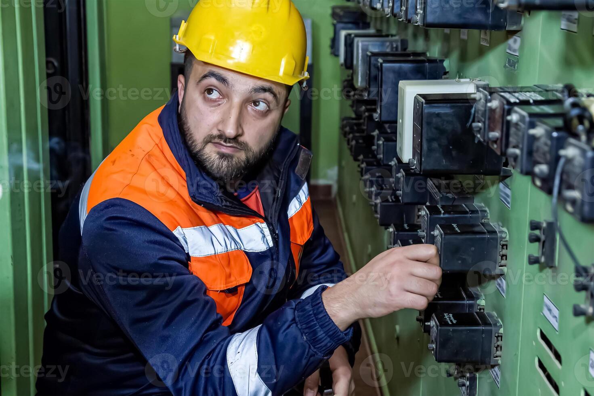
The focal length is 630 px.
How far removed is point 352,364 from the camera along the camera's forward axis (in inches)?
64.4

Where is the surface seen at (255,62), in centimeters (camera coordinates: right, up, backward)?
(-9, 31, -142)

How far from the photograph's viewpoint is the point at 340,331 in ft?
3.91

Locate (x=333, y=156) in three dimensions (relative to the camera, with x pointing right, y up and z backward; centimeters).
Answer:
(26, 30, -458)

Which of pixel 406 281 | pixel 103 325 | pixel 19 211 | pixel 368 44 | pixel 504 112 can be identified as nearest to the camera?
pixel 504 112

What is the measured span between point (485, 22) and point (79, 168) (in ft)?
7.63

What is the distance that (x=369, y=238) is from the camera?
2.87 m

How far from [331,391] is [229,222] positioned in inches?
18.2

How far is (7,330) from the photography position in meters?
1.73

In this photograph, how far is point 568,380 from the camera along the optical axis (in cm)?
94

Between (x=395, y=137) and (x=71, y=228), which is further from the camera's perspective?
(x=395, y=137)

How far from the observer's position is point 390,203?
1897 millimetres

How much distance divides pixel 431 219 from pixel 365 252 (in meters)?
1.73

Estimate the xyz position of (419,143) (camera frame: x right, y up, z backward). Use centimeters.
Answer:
(23, 10, -116)

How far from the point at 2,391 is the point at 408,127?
1.31 meters

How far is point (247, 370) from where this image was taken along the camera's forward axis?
1.21 m

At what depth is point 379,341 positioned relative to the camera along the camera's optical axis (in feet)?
8.61

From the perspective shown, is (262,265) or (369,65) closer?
(262,265)

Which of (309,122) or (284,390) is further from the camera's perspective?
(309,122)

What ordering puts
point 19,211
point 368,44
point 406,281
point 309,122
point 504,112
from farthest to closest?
point 309,122 → point 368,44 → point 19,211 → point 406,281 → point 504,112

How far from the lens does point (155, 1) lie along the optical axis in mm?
3717

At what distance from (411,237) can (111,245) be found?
2.68 ft

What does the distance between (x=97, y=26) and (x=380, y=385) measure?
7.40 feet
